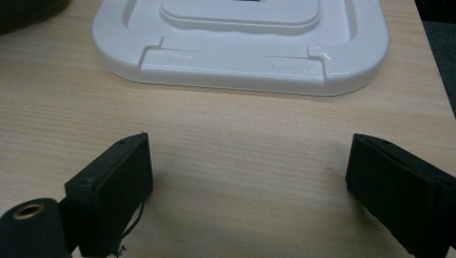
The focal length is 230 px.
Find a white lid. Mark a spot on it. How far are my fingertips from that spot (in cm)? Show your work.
Where the fingertips would meet: at (246, 142), depth ≈ 11.2 cm
White lid: at (299, 46), depth ≈ 13.0 cm
Ahead = object depth - fingertip depth = 13.0 - 11.2 = 1.8 cm
Right of the fingertips ≈ 3.1 cm
Down from the fingertips ≈ -5.2 cm
Distance = √(ahead² + right² + down²) = √(1.8² + 3.1² + (-5.2)²) = 6.3 cm
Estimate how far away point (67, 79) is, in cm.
13.3
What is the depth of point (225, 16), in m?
0.14
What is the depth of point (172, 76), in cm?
12.4
